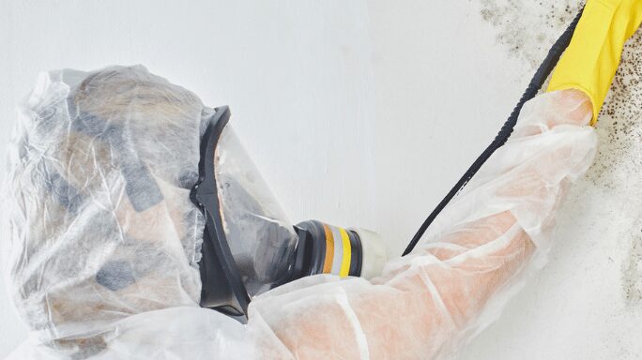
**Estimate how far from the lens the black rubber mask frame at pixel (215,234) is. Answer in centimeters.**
about 98.0 cm

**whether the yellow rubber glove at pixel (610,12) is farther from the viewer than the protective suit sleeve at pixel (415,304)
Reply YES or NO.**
YES

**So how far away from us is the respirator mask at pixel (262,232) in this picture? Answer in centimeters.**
about 105.4 cm

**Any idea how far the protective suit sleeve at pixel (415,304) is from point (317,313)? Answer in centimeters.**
about 10.3 cm

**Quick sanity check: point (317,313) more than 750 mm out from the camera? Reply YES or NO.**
YES

